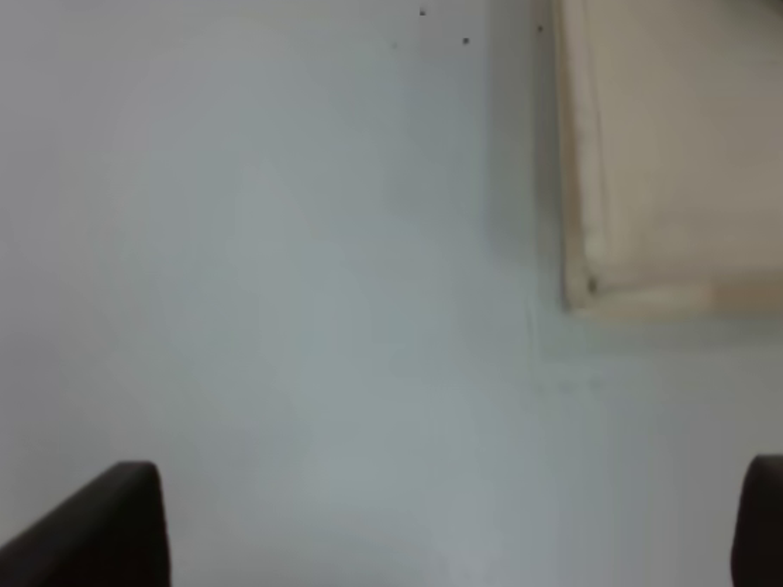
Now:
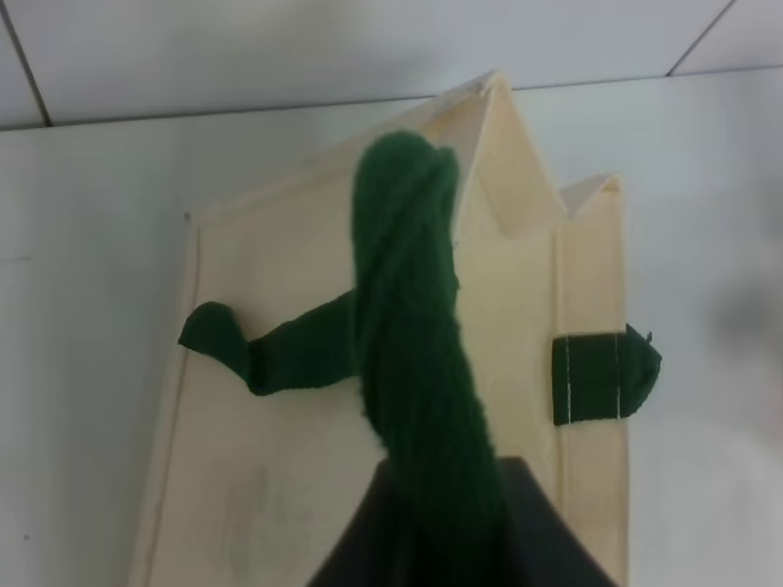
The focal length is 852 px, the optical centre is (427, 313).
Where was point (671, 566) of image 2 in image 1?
out of view
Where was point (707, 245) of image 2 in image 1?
out of view
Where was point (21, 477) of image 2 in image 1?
out of view
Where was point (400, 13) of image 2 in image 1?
out of view
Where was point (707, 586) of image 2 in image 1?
out of view
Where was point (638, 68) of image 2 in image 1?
out of view
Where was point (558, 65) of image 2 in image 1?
out of view
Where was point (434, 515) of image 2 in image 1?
moved
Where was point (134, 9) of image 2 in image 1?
out of view
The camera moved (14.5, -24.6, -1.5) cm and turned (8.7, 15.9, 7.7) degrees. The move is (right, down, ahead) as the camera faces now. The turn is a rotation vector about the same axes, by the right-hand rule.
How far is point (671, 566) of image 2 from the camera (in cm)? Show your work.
Same point in image 1: out of view, so can't triangulate
Estimated depth ≈ 50.8 cm
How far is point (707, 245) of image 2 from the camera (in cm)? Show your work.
Same point in image 1: out of view, so can't triangulate
Estimated depth ≈ 57.6 cm
